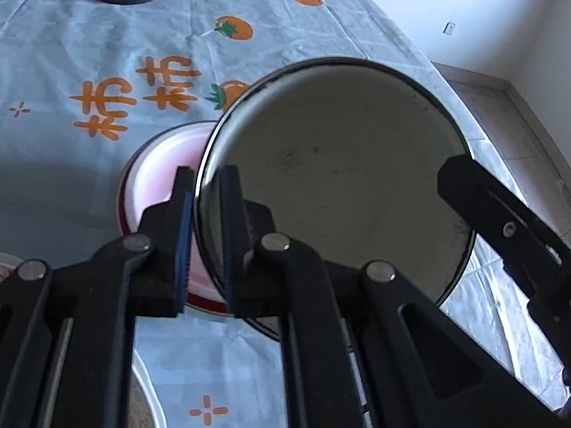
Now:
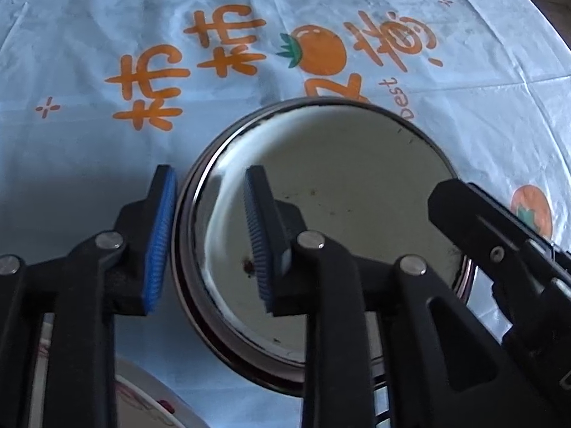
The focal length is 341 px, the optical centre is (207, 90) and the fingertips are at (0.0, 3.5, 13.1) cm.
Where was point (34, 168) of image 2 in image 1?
[2, 152]
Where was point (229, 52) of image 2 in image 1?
[169, 92]
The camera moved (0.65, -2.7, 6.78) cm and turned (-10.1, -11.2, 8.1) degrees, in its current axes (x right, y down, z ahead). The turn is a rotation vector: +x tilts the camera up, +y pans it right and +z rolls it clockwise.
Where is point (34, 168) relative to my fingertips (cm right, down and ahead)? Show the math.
Same point in image 1: (2, 152)
Lens distortion: too large to triangulate
Estimated depth ≈ 20.5 cm
Right of the camera ≈ -11.7 cm
Down from the camera ≈ 5.3 cm
Offset = (right, down, depth) − fingertips = (-11.7, 5.3, 20.5) − (0.0, 3.5, 13.1) = (-11.7, 1.8, 7.4) cm
Would closing now pinch that exact spot? no
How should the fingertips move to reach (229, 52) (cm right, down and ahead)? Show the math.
Same point in image 1: (169, 92)
Lens distortion: small
With the camera's turn undone = (169, 92) rotated by (10.1, 11.2, -8.1) degrees = (232, 32)
Parallax in y = 32 − 52 = -20 px
Pixels from centre = 32 − 90 = -58 px
Depth = (focal length × move down − pixels from centre × move ahead) ÷ parallax = (341 × (-2.7) − (-58) × 6.78) ÷ (-20) = (-920.7 − (-393.24)) ÷ (-20) = -527.46 ÷ (-20) = 26.4 cm
Right of the camera = (x − centre x) × depth ÷ focal length = (229 − 207) × 26.4 ÷ 341 = 1.7 cm
Down from the camera = (y − centre y) × depth ÷ focal length = (52 − 90) × 26.4 ÷ 341 = -2.9 cm
Offset = (right, down, depth) − fingertips = (1.7, -2.9, 26.4) − (0.0, 3.5, 13.1) = (1.7, -6.4, 13.3) cm
Would closing now pinch that exact spot? no
